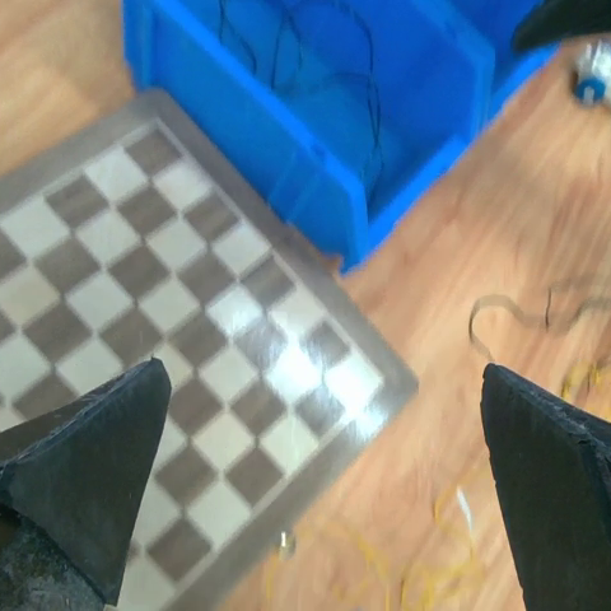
Operator: Is the checkered chessboard seen at (124, 273) more or less of a hazard to an arm working on the left side of the view than to one on the right?
Robot: more
Operator: If you guide a person sharing the camera's view toward the checkered chessboard seen at (124, 273) by clock directions, with 12 straight ahead, is it closer to 3 o'clock or 9 o'clock?
Robot: 9 o'clock
